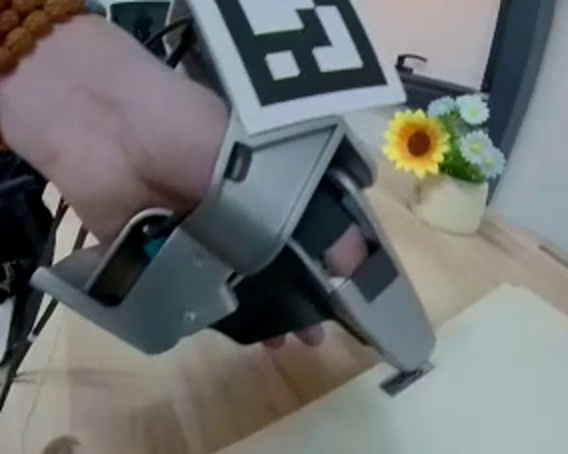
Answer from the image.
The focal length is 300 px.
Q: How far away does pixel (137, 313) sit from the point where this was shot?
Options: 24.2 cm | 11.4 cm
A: 11.4 cm
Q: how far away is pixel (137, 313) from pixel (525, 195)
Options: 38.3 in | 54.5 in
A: 38.3 in
